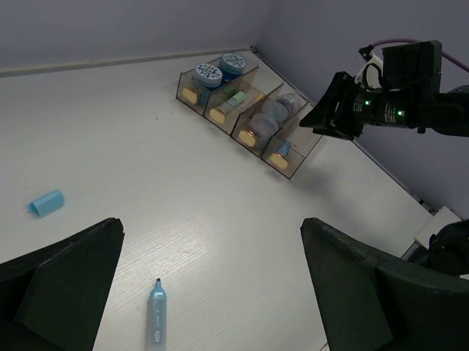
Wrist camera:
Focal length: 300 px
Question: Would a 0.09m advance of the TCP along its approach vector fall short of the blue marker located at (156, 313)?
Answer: no

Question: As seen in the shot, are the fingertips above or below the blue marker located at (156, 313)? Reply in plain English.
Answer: The fingertips appear above the blue marker located at (156, 313) in the shot.

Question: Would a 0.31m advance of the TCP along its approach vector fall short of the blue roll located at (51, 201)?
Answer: no

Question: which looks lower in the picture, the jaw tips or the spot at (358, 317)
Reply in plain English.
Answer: In the picture, the spot at (358, 317) appears lower than the jaw tips.

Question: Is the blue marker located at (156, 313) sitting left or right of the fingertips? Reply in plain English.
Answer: Should be left.

